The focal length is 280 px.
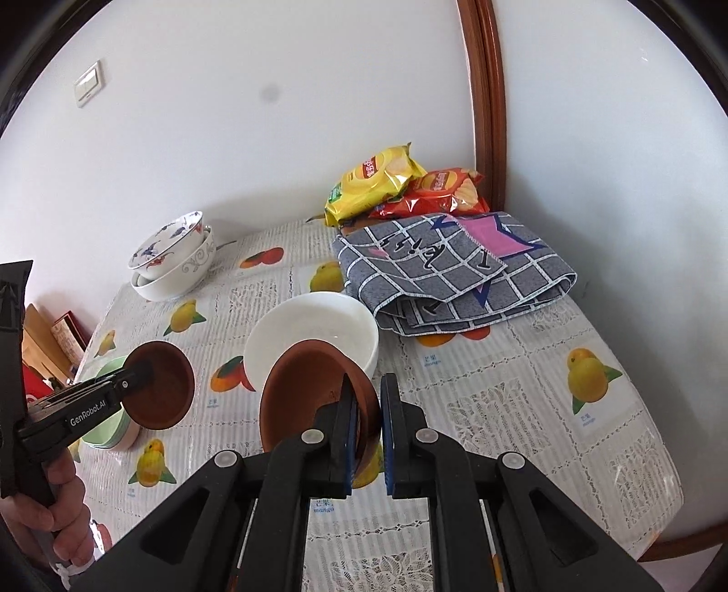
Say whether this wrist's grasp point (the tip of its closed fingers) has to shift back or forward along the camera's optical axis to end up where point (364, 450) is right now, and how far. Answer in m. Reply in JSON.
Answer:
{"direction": "back", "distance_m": 0.033}

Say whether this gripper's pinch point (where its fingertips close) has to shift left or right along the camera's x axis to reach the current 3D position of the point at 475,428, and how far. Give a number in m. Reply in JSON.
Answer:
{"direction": "right", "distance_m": 0.090}

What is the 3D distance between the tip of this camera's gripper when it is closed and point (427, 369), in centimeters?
15.1

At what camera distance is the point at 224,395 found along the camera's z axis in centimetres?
27.9

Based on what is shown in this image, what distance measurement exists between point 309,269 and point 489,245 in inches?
10.19

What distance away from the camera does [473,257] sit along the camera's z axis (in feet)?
1.074

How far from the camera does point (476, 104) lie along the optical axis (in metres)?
0.450

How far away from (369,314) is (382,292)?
26mm

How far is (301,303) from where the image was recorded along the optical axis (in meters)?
0.281

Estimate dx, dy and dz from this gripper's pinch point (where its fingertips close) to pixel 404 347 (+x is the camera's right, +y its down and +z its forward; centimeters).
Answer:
(3.5, 0.2, 16.1)

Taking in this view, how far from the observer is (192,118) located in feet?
1.221

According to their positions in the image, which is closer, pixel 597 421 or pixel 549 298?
pixel 597 421

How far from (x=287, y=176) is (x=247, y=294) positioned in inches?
10.89

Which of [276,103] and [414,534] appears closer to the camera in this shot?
[414,534]

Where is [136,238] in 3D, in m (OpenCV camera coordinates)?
(-0.562, -0.173, 0.486)

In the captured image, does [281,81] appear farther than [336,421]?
Yes

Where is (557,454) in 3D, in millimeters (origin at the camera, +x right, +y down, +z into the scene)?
(163, 124, 179)

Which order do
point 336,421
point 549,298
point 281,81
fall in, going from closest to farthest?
point 336,421 → point 549,298 → point 281,81

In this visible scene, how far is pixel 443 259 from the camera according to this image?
339 mm

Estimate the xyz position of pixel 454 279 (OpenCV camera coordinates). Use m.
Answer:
(0.097, -0.035, 0.310)

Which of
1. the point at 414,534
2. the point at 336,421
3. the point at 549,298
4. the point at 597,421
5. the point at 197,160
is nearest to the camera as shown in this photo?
the point at 336,421

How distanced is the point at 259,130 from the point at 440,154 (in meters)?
0.386

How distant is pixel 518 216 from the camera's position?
53.4 cm

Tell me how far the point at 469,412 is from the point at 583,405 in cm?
12.0

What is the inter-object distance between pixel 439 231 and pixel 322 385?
287mm

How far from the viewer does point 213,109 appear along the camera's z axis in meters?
0.375

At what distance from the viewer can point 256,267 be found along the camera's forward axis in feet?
1.470
